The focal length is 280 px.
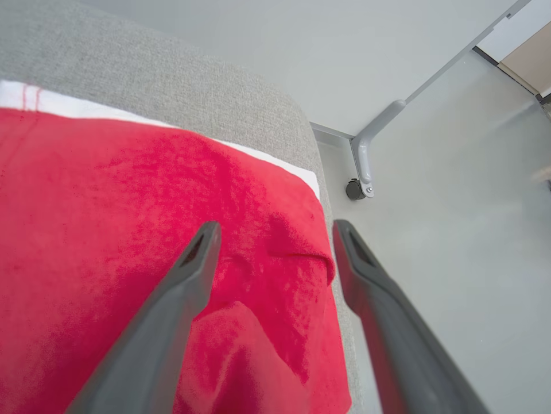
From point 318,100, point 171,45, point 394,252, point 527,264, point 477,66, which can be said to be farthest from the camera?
point 477,66

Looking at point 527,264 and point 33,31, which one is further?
point 527,264

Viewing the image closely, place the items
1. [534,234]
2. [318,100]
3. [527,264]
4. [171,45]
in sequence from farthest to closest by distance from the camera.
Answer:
1. [534,234]
2. [527,264]
3. [318,100]
4. [171,45]

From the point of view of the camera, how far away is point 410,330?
0.067 m

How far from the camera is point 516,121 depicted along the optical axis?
2094 mm

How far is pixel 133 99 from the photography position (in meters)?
0.207

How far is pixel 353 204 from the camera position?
3.019 feet

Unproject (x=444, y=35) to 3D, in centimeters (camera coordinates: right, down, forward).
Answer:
(35.5, -36.0, 59.7)

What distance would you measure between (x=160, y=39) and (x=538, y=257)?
1736 millimetres

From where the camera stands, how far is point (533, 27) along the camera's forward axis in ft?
7.007

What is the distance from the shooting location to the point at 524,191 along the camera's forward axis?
5.306ft

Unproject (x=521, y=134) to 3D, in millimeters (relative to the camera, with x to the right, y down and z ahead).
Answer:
(1731, -507, 2015)

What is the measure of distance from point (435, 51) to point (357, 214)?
0.470m

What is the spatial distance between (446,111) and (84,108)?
176.3 centimetres

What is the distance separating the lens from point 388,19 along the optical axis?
558 millimetres

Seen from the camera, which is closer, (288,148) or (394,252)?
(288,148)

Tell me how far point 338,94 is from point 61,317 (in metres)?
0.735

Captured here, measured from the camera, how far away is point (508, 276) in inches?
44.12

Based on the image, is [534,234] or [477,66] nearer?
[534,234]

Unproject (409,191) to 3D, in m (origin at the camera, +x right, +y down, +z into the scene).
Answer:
(0.499, -0.059, 1.080)

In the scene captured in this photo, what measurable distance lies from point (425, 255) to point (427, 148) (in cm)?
52.8

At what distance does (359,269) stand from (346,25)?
2.035 ft

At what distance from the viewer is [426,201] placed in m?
1.096
